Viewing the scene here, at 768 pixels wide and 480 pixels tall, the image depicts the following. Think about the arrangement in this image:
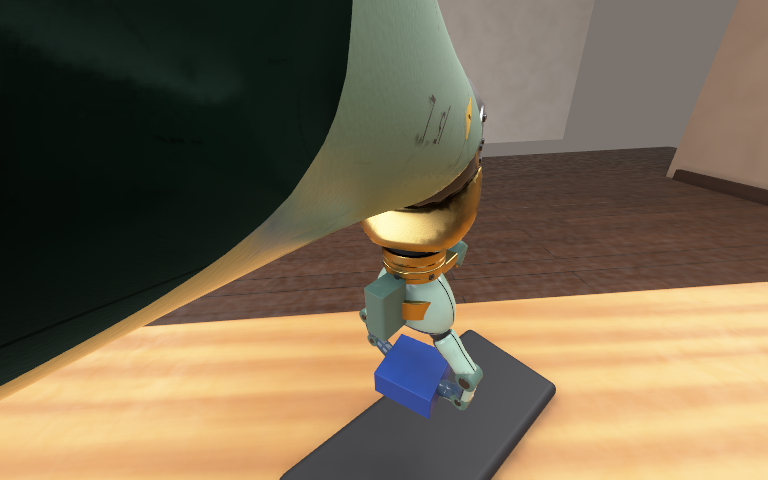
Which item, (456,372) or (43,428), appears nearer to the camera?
(456,372)

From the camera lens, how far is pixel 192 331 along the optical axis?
1.437 feet

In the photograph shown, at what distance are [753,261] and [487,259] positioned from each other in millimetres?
1240

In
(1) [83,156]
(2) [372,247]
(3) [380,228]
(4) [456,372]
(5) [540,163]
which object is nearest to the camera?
(1) [83,156]

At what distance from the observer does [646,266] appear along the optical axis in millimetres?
1363

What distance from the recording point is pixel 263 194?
0.073m

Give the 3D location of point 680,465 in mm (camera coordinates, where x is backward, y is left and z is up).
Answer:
(-258, -270, -206)

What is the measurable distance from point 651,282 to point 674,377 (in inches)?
49.07

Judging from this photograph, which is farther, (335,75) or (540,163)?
(540,163)

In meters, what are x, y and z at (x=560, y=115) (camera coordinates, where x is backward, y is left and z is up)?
(-4.562, -2.849, 2.010)

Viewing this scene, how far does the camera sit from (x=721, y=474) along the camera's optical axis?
250 millimetres

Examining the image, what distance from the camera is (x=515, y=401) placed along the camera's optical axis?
299 millimetres

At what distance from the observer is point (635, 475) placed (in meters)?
0.253

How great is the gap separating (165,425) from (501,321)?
44.1cm

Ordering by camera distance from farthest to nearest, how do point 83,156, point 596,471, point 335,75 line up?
1. point 596,471
2. point 335,75
3. point 83,156

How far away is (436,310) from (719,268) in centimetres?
193.1

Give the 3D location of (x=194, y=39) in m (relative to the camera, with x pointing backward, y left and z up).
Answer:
(-0.061, 0.041, 0.043)

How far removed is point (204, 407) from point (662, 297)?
680mm

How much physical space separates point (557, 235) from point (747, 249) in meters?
0.872

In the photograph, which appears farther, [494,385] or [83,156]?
[494,385]

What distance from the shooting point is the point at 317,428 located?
0.301 metres

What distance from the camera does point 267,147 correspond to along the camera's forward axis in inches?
3.35

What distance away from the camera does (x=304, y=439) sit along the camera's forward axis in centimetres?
29.2
